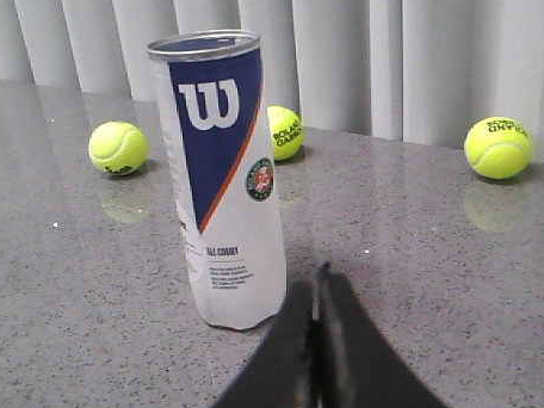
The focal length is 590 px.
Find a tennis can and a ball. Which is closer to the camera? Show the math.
Tennis can: pixel (208, 72), depth ~ 34.3 cm
Ball: pixel (117, 149), depth ~ 68.4 cm
Depths: 34.3 < 68.4
Answer: tennis can
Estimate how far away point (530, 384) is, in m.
0.361
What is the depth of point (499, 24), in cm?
64.7
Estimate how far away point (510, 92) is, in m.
0.662
